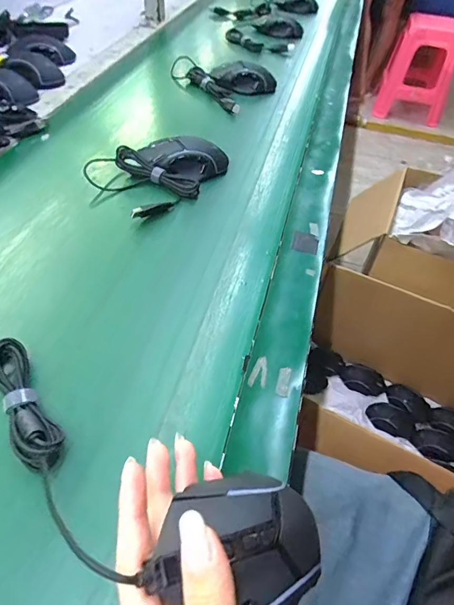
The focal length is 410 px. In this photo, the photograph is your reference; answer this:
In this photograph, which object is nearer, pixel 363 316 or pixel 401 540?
pixel 401 540

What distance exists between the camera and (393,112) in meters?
2.305

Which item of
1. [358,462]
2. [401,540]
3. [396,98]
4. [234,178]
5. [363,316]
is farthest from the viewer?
[396,98]

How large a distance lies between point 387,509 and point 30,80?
0.790 m

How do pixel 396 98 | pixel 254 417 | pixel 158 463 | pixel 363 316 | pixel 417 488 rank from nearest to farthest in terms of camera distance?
pixel 158 463
pixel 254 417
pixel 417 488
pixel 363 316
pixel 396 98

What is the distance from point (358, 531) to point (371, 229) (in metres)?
1.067

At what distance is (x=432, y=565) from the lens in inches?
14.83

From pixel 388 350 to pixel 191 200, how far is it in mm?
743

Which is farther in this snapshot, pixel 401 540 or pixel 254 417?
pixel 401 540

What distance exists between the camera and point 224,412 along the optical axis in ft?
1.093

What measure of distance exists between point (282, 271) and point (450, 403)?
0.835 metres

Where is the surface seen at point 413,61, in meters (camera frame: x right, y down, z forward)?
(0.977, -1.264, 2.164)

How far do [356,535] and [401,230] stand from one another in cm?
86.8

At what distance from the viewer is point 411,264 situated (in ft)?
3.305

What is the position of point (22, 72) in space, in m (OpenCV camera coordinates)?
(-0.326, -0.367, 0.657)

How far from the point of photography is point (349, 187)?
6.128ft

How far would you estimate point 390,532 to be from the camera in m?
0.416

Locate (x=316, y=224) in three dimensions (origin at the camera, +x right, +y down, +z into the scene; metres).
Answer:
(0.107, -0.093, 0.495)

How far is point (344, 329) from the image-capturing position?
1.063m

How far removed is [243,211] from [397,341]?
0.668 metres

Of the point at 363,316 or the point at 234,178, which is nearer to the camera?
the point at 234,178

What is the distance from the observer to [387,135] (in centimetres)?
223.2

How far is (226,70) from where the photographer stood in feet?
2.390
